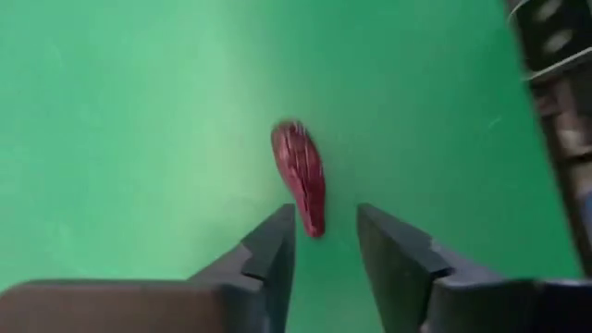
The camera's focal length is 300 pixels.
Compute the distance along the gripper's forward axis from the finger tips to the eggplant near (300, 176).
around 4.4cm
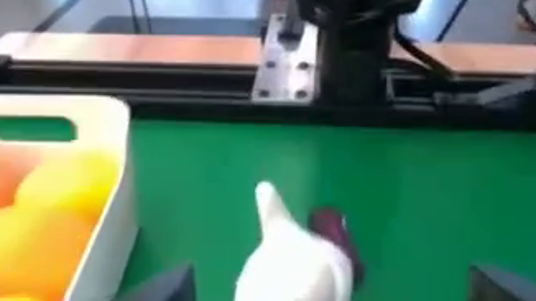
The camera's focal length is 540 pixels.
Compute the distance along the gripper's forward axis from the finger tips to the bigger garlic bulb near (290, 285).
around 14.4cm
